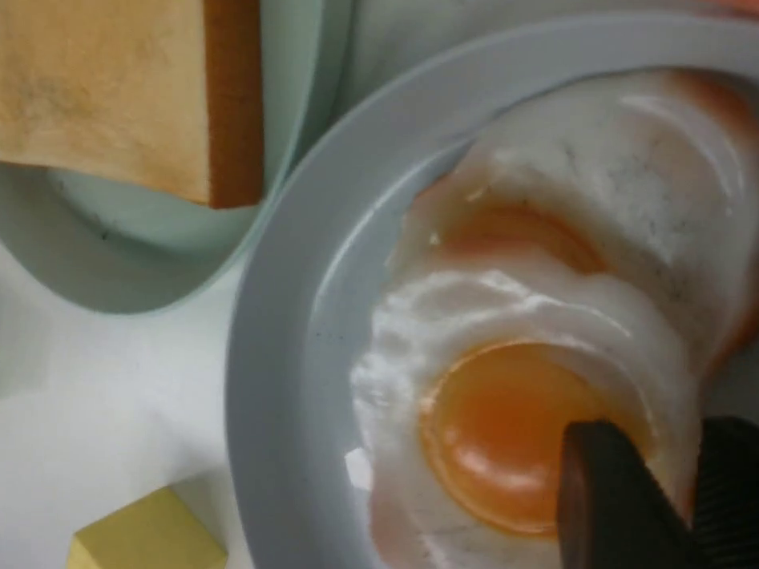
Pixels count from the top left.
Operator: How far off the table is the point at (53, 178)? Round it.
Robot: 0 cm
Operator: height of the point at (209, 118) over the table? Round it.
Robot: 2 cm
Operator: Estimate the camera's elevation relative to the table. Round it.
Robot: 14 cm
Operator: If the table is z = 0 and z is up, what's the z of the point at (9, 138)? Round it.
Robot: 2 cm
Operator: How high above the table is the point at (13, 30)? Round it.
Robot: 2 cm
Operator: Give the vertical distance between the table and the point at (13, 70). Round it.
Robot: 2 cm
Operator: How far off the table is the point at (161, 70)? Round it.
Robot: 2 cm
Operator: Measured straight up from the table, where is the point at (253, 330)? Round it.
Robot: 2 cm
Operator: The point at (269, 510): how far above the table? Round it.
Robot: 2 cm
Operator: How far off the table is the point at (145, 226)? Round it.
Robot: 0 cm
